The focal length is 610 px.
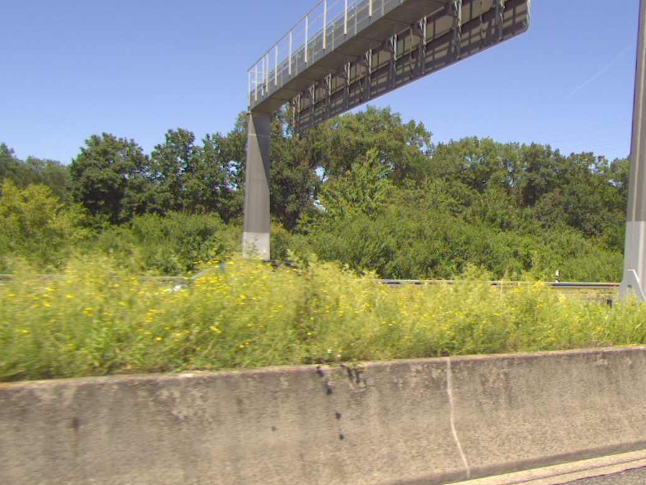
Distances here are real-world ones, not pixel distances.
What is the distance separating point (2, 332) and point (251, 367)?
1.47m

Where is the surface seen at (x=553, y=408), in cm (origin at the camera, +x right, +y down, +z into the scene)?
(190, 131, 484)

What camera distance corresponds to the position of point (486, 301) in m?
5.03

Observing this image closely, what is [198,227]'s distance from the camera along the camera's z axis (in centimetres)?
2786

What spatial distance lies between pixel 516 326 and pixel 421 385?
1.30 metres

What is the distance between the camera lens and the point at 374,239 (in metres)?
29.9

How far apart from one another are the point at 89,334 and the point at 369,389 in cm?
187

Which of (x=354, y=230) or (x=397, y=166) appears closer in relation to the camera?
(x=354, y=230)

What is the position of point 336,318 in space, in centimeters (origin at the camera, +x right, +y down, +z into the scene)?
(11, 53, 443)

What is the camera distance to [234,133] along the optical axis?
63849 millimetres

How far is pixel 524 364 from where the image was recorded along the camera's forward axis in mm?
4793

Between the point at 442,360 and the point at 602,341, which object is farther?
the point at 602,341

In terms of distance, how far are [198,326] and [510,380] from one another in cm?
244

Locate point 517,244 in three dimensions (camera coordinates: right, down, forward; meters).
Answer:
(12.16, 0.14, 37.22)

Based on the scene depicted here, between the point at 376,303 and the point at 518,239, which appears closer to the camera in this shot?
the point at 376,303

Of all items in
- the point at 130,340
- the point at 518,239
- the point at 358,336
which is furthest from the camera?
the point at 518,239

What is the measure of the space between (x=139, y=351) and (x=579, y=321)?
386 cm

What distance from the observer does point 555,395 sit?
16.1 feet

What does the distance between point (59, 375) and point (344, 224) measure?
26883mm

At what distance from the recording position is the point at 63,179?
64366mm

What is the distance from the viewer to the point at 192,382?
378 cm

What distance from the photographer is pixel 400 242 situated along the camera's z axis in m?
30.8

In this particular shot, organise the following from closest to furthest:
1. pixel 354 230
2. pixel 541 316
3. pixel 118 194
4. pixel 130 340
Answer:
pixel 130 340 → pixel 541 316 → pixel 354 230 → pixel 118 194
